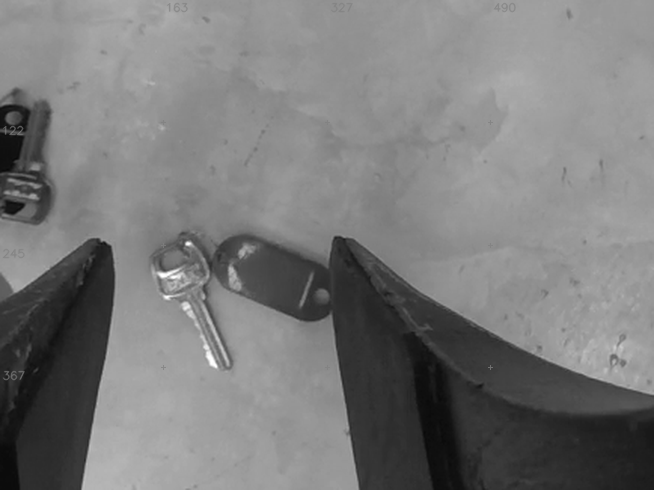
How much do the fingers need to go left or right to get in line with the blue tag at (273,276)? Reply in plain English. The lateral offset of the blue tag at (273,276) from the gripper fingertips is 1.6 centimeters to the right.
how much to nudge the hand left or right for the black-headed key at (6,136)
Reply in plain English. The lateral move that lines the hand up with the black-headed key at (6,136) is 9.5 centimeters to the left.
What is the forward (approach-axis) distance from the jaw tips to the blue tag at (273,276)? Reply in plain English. To be level with the blue tag at (273,276), the gripper must still advance 4.3 centimeters.
